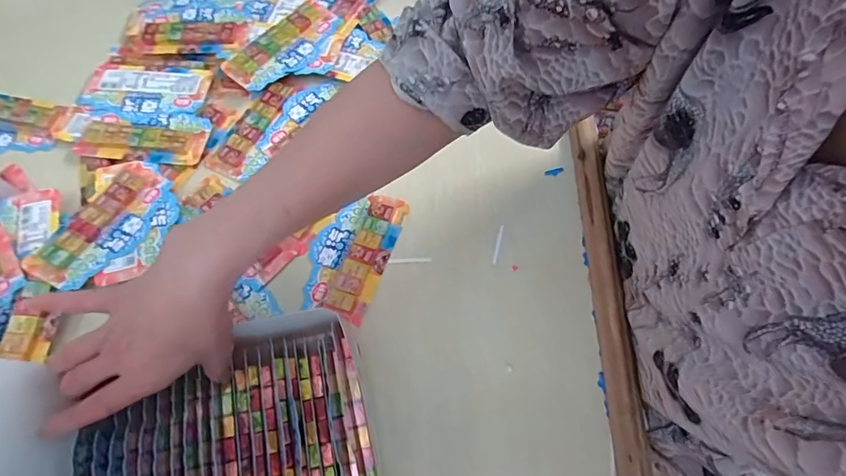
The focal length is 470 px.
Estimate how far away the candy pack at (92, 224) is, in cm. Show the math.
Edge pixels: (49, 288), (162, 177)
Actual size ≈ 16.1 cm
Size in pixels = √((162 - 49)² + (288 - 177)²) = 158 px
Depth = focal length × actual size / size in pixels = 470 × 16.1 / 158 = 47.9 cm
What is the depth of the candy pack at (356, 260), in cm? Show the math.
Edge pixels: (376, 194), (328, 310)
Actual size ≈ 12.8 cm
Size in pixels = √((376 - 328)² + (310 - 194)²) = 126 px
Depth = focal length × actual size / size in pixels = 470 × 12.8 / 126 = 47.7 cm
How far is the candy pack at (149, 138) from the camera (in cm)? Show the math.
Edge pixels: (80, 131), (206, 144)
Actual size ≈ 14.3 cm
Size in pixels = √((206 - 80)² + (144 - 131)²) = 127 px
Depth = focal length × actual size / size in pixels = 470 × 14.3 / 127 = 52.9 cm
